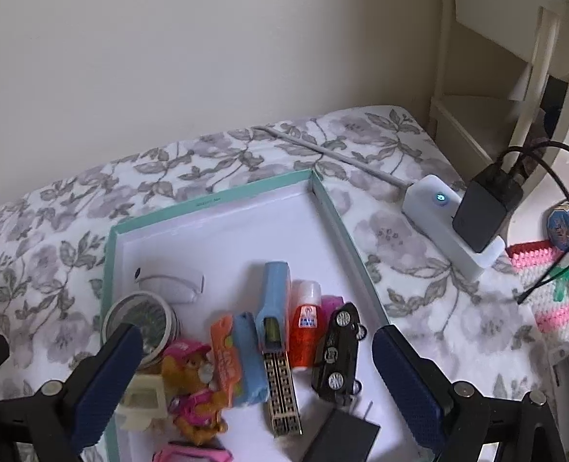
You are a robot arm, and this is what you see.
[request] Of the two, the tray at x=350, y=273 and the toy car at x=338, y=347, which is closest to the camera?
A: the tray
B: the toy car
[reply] B
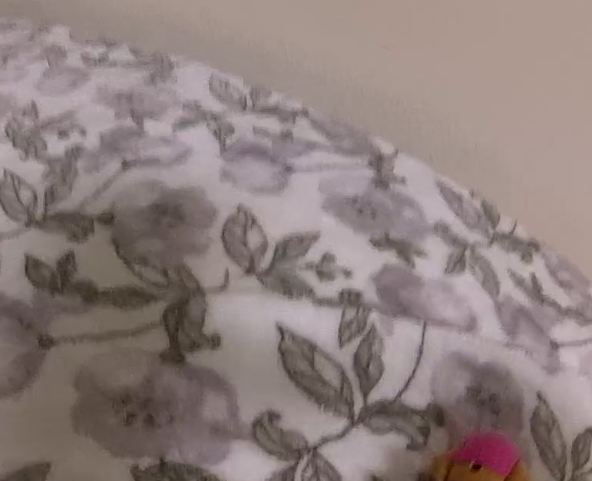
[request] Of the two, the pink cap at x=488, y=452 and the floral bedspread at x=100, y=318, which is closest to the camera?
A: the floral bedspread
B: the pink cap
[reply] B
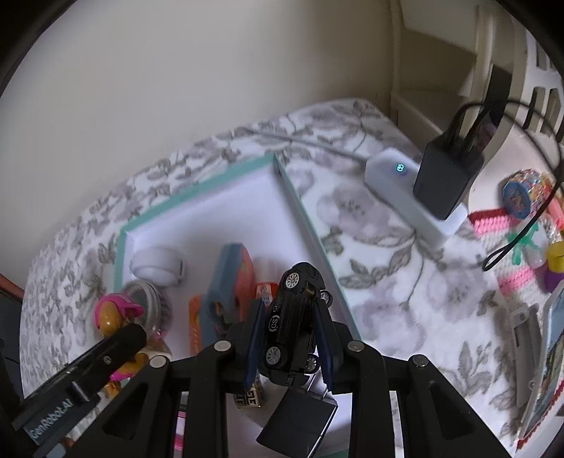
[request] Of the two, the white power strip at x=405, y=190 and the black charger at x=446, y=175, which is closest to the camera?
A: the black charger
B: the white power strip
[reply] A
